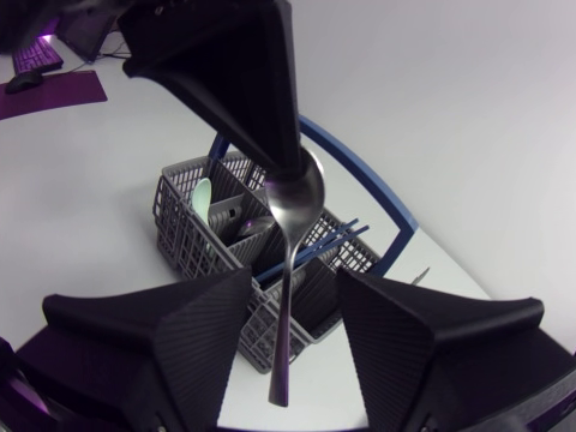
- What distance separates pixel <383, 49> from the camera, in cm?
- 60.2 cm.
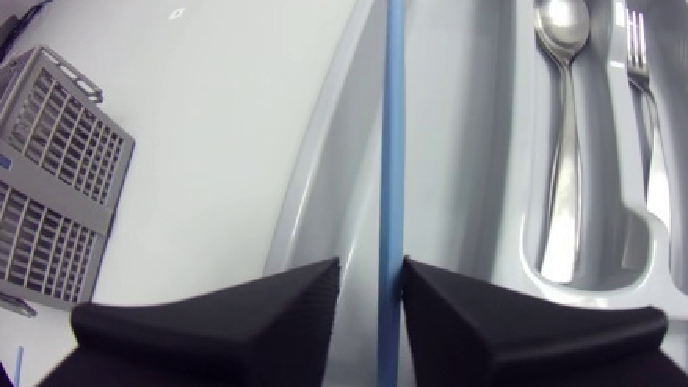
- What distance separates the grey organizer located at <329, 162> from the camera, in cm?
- 15.3 cm.
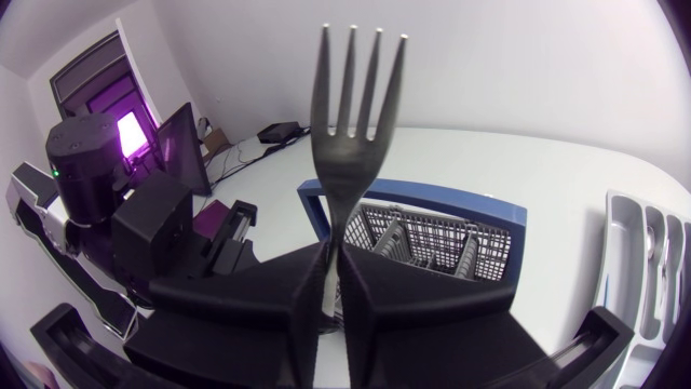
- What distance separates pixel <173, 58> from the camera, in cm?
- 197.7 cm.
